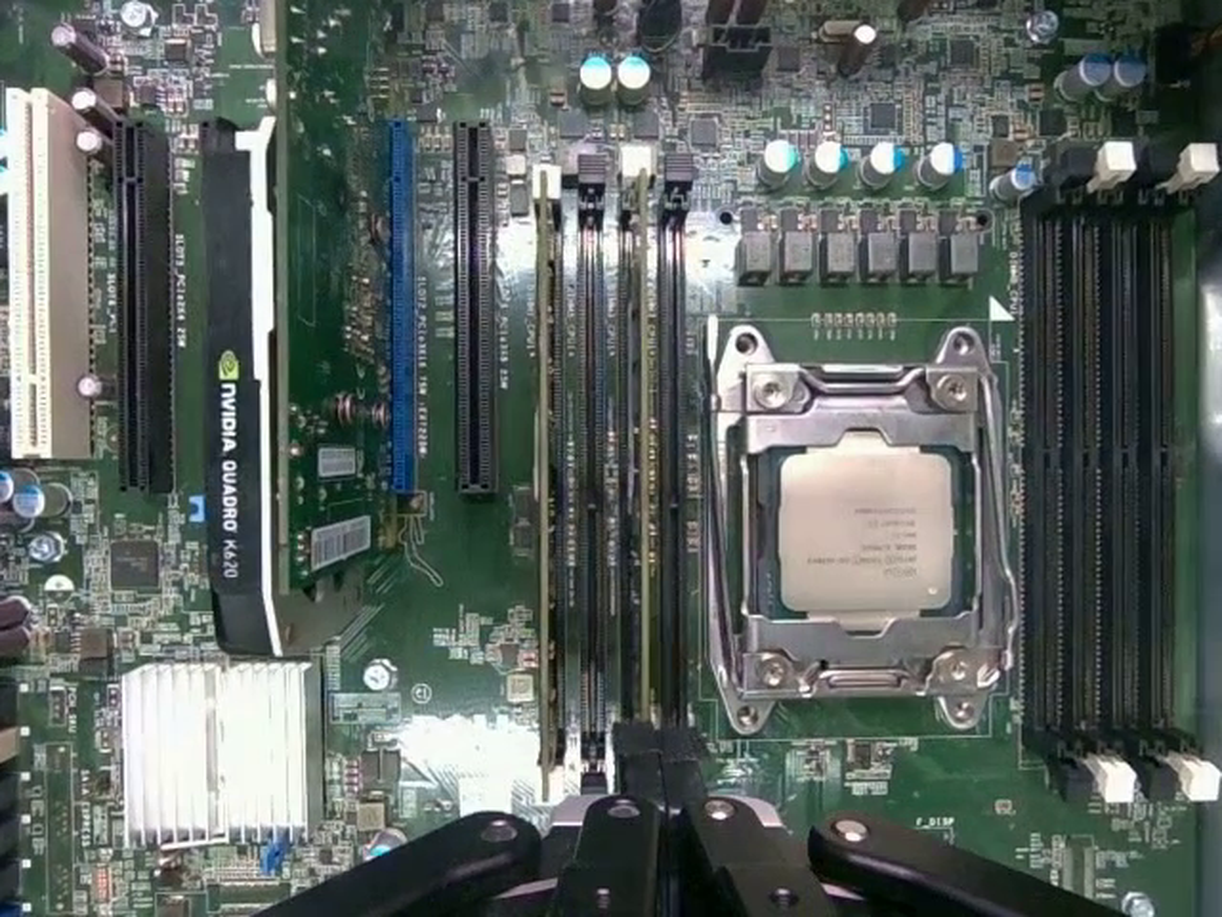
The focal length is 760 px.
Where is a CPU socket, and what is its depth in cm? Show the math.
Location: (860, 577)
Endpoints: (856, 365), (862, 695)
Size in the image = sqrt((862 - 856)^2 + (695 - 365)^2) = 330 px
Actual size ≈ 8.2 cm
Depth = focal length * actual size / size in the image = 760 * 8.2 / 330 = 18.9 cm
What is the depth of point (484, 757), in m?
0.19
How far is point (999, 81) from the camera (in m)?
0.19
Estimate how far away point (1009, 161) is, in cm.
19.1
